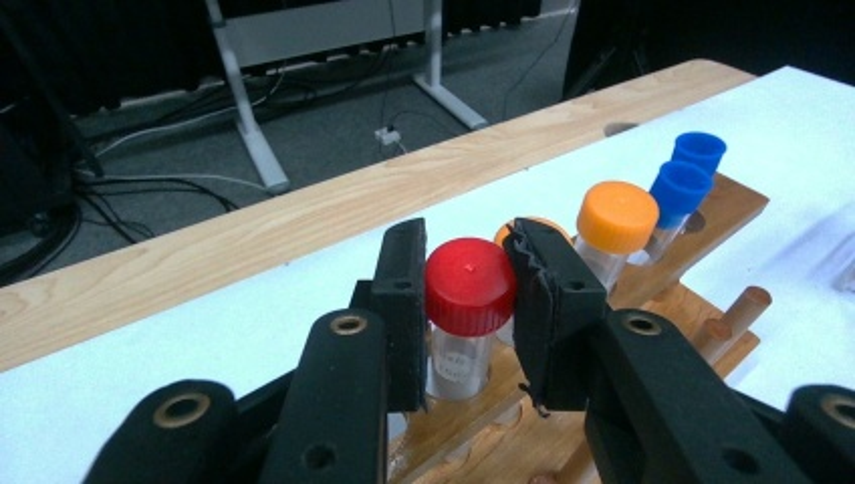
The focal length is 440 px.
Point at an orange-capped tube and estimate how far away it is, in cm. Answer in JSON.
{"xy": [614, 224], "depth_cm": 12.0}
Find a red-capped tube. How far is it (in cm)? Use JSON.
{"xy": [458, 357], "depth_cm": 9.7}
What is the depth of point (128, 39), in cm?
160.4
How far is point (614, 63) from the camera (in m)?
1.411
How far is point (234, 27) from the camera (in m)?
1.359
